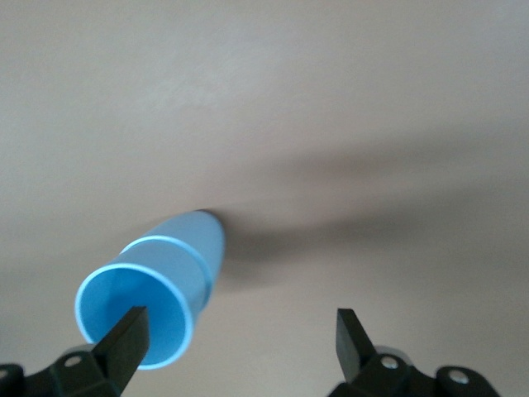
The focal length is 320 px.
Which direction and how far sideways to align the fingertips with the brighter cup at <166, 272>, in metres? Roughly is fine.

Best guess: 0.05 metres to the left.

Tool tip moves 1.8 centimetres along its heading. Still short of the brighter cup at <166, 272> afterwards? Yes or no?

Yes

